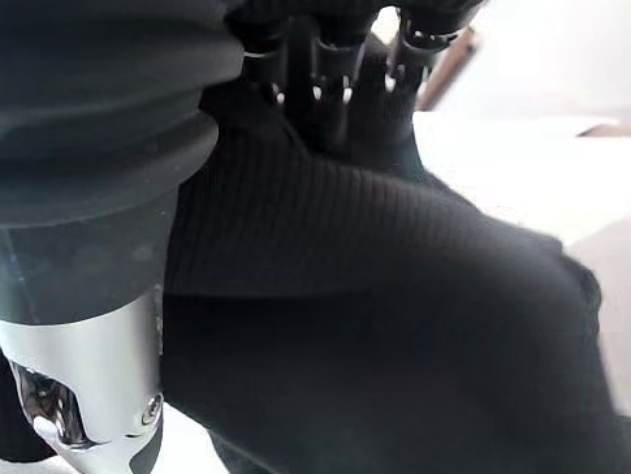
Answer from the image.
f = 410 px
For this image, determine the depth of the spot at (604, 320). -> Approximately 32.2 cm.
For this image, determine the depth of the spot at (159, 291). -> Approximately 7.3 cm.
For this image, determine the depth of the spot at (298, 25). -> Approximately 11.1 cm.
